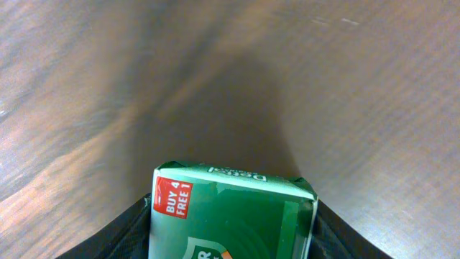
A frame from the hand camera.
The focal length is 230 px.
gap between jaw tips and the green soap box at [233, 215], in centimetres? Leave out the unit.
2.3
